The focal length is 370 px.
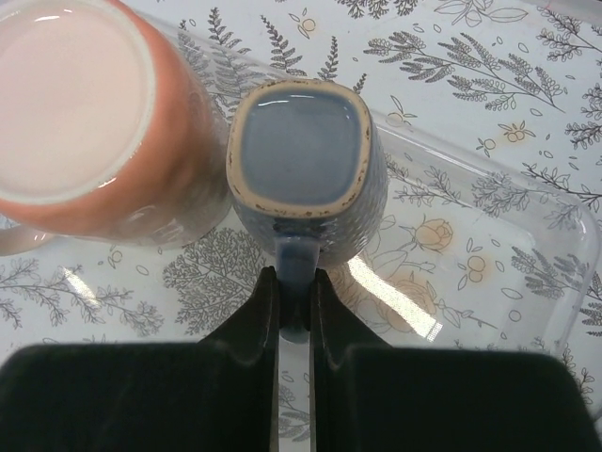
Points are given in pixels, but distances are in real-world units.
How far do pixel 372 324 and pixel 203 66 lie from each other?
0.559 feet

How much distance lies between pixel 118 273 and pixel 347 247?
135 millimetres

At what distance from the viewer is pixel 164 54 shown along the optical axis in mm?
118

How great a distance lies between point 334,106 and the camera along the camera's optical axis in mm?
111

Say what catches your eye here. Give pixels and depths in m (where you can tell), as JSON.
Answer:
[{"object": "pink mug", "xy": [75, 103], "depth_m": 0.113}, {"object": "clear tray", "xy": [527, 217]}, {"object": "blue mug", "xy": [296, 141], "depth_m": 0.110}]

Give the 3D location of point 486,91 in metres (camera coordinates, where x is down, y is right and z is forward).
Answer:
(-0.075, 0.101, 0.199)

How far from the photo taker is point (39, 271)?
20.3 centimetres

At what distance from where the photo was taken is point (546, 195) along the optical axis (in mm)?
192

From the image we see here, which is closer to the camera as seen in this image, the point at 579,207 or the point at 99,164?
the point at 99,164

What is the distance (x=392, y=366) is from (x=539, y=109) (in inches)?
8.52

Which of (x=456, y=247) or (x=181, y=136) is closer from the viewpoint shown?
(x=181, y=136)

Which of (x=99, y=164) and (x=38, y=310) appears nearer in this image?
(x=99, y=164)

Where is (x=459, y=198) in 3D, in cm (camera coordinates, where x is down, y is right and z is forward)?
(-1.7, 8.3, 19.4)

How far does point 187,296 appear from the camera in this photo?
0.197 metres

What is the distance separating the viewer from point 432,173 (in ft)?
0.644

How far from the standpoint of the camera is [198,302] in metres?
0.197

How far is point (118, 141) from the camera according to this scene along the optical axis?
0.112m

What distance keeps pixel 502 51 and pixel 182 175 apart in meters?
0.185
